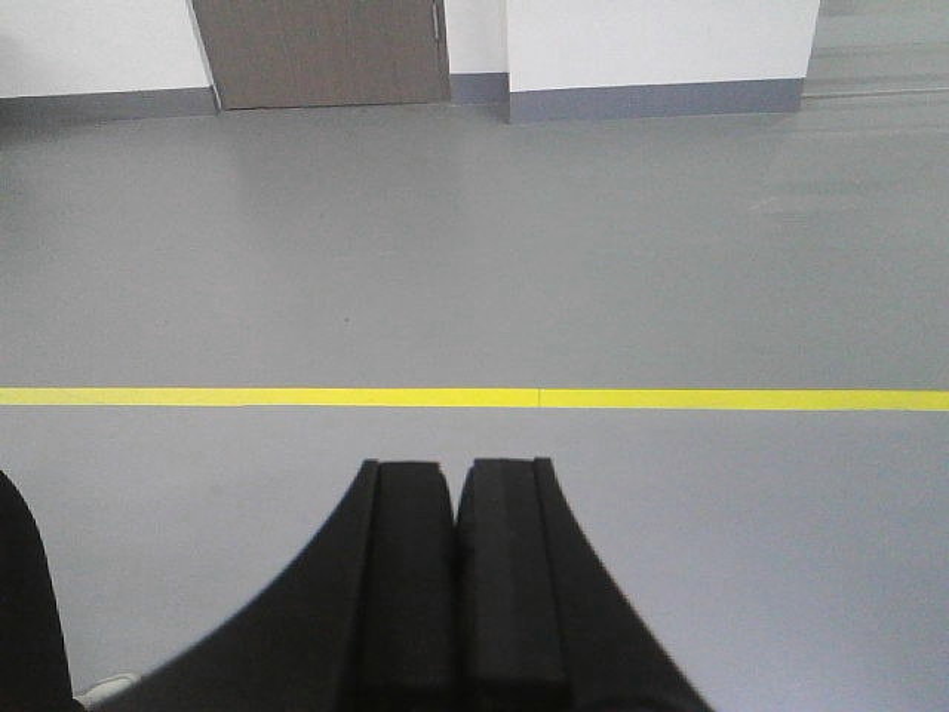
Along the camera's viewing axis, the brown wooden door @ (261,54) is 110.9 inches out.
